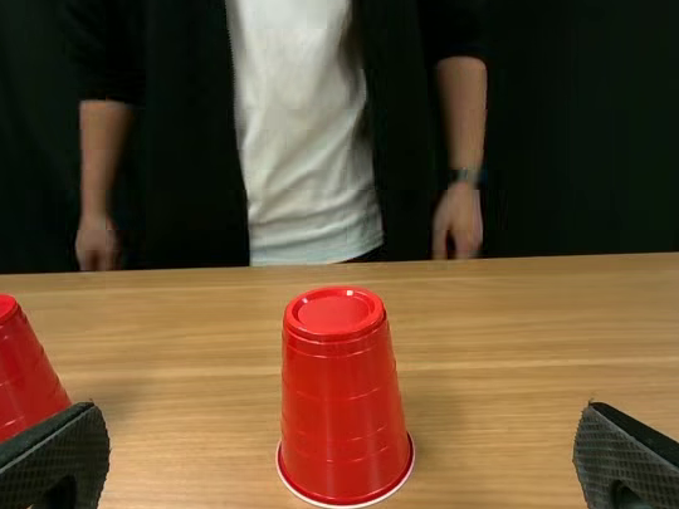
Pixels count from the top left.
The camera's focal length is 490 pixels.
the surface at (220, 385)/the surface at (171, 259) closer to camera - the surface at (220, 385)
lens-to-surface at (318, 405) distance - 11.3 in
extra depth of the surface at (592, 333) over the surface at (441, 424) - 3.8 in
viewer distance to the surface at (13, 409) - 12.7 in
